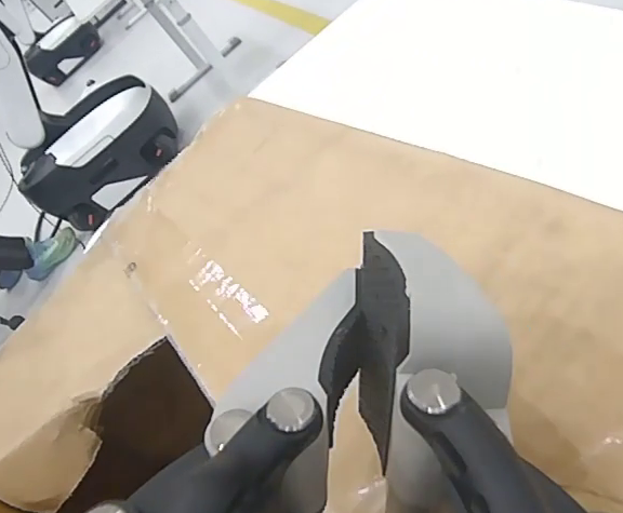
> Camera distance of the surface at (229, 73)?
2.53 meters
> Camera distance of the surface at (104, 51)?
4.12 meters
> Camera distance of the surface at (393, 9)?
0.64 meters
> Camera distance of the surface at (184, 64)?
2.91 meters
